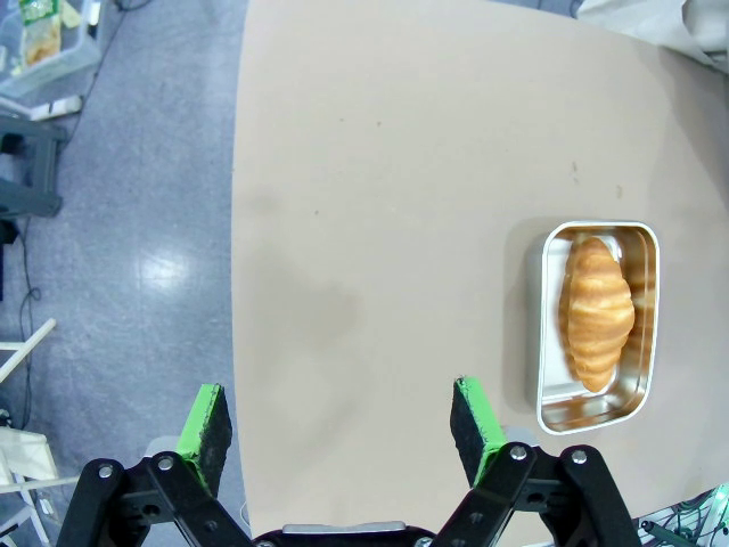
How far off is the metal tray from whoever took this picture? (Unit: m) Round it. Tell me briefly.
Looks like 0.37 metres.

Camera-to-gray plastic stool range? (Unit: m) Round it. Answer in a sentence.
It's 1.05 metres away.

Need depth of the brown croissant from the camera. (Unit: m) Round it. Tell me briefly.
About 0.32 metres from the camera.

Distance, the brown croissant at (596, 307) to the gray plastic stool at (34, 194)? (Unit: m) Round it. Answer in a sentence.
The distance is about 1.49 metres.

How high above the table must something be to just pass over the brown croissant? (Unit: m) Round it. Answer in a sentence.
Its top is 0.05 metres up.

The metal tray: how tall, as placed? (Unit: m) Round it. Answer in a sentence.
I'd say 0.05 metres.

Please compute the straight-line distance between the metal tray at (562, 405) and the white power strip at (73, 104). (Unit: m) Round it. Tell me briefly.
Just about 1.59 metres.

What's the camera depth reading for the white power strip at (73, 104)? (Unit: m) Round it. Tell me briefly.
Close to 1.12 metres.

